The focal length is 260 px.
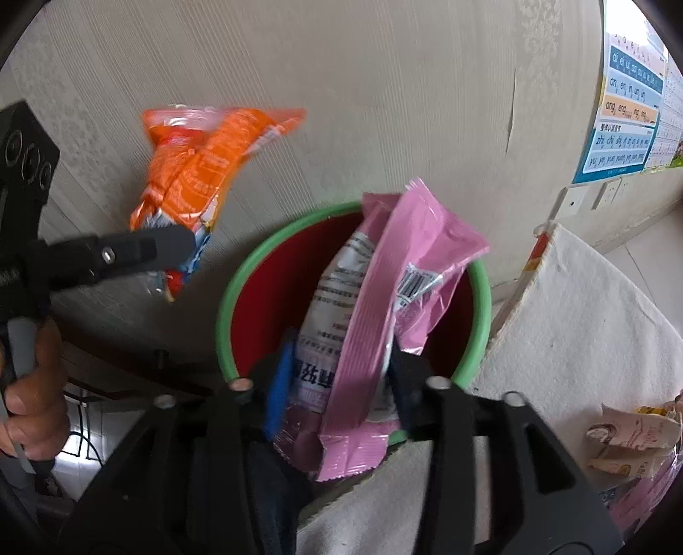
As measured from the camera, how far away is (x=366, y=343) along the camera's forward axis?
8.9cm

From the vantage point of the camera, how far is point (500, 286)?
22.47 inches

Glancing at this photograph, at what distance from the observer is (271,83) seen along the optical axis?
7.03 inches

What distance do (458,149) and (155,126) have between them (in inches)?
11.66

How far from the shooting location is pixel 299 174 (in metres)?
0.263

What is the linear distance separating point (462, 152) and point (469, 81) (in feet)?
0.296

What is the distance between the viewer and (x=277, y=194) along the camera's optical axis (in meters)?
0.278

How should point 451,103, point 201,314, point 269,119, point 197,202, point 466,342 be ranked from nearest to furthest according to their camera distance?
point 197,202
point 269,119
point 466,342
point 451,103
point 201,314

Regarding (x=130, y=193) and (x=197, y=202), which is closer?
(x=197, y=202)

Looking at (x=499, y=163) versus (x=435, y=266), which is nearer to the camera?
(x=435, y=266)

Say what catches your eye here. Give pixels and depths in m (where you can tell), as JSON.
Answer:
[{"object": "white cloth", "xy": [576, 316]}, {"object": "poster", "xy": [619, 107]}, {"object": "orange wrapper", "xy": [200, 162], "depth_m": 0.112}]

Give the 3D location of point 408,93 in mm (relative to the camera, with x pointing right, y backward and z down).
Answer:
(65, -202, -165)

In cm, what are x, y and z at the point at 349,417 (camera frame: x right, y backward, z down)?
(0.4, -8.3, 5.3)

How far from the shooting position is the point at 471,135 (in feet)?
0.802

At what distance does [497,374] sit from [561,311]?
9.4 centimetres

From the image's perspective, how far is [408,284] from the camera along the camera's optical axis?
0.108 metres

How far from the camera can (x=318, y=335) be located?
0.315ft

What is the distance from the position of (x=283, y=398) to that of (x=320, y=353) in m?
0.023
